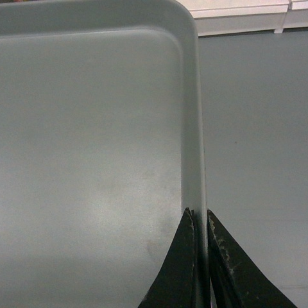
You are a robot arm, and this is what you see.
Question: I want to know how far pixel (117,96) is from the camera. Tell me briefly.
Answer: 13.6 centimetres.

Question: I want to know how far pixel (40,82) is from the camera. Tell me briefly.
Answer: 14.8 centimetres.

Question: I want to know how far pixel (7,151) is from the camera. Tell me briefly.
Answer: 13.0 centimetres.

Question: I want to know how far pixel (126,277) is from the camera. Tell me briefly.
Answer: 9.9 centimetres.

